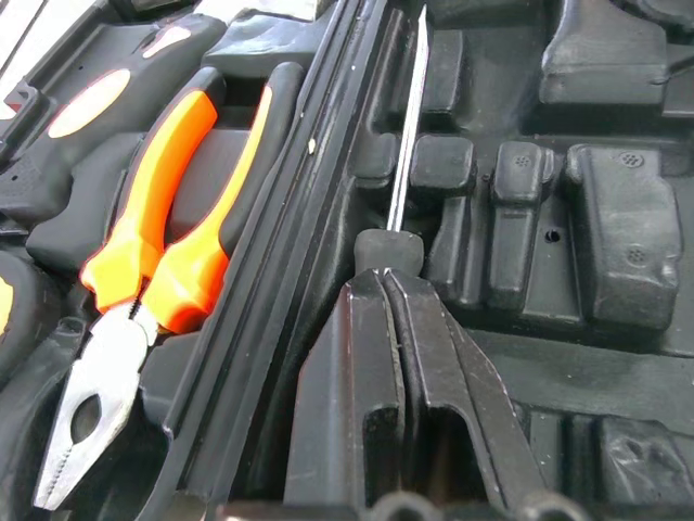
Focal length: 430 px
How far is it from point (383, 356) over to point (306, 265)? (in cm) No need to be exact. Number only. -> 5
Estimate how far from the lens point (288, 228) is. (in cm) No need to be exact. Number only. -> 11
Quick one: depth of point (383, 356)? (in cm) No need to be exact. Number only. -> 6
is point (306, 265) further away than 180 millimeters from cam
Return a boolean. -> false
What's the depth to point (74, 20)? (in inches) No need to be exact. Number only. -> 8
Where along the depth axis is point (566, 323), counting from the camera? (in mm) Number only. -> 102
